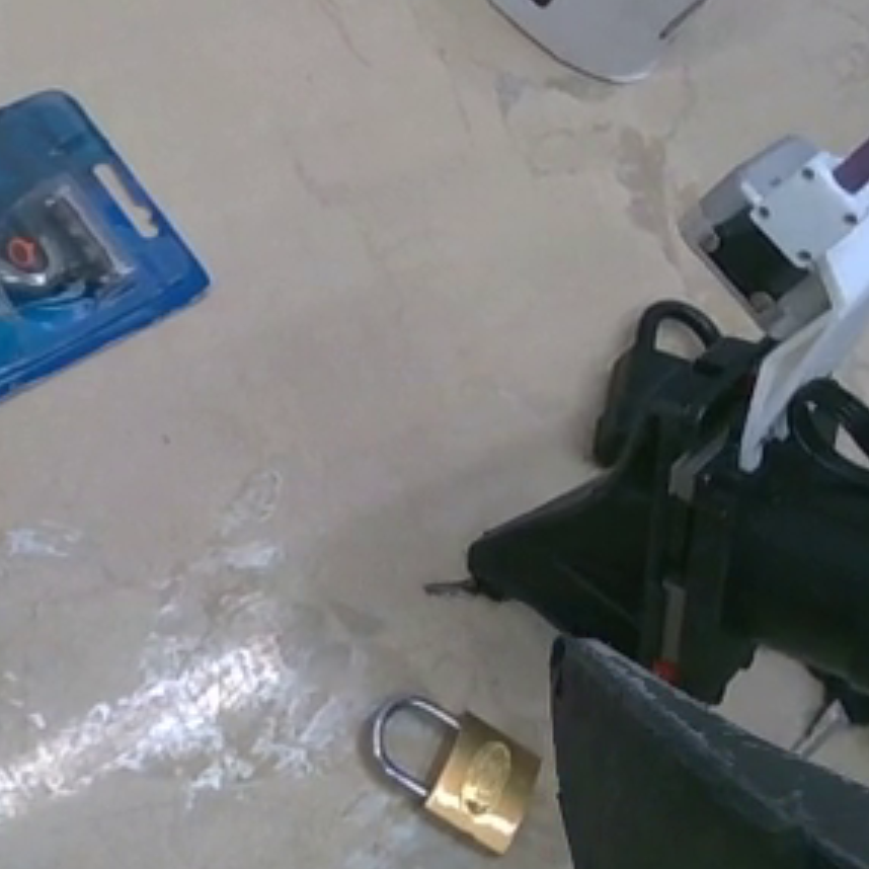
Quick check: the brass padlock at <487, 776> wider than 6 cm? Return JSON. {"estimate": false}
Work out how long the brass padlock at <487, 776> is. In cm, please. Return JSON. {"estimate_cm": 5.6}
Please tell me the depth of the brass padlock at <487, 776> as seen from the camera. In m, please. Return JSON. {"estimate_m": 0.384}
